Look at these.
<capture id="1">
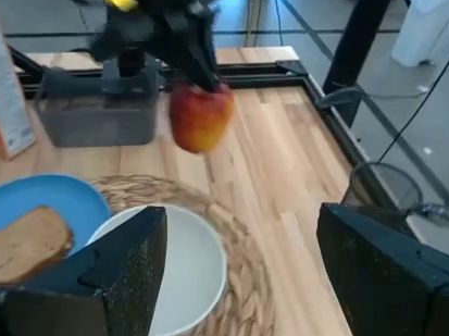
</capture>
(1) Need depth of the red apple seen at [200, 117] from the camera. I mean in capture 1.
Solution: Roughly 36.0 cm
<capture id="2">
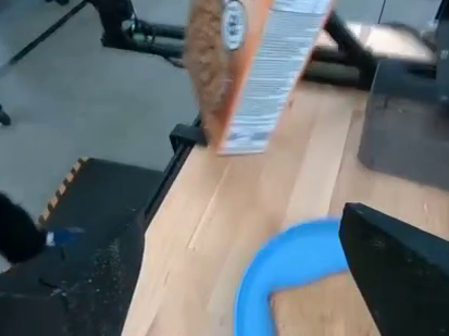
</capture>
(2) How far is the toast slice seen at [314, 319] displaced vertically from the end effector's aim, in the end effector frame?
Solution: Down by 19.5 cm
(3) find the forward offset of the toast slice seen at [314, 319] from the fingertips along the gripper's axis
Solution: Roughly 14.7 cm
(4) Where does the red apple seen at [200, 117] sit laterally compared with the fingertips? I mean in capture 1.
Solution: Left by 2.5 cm
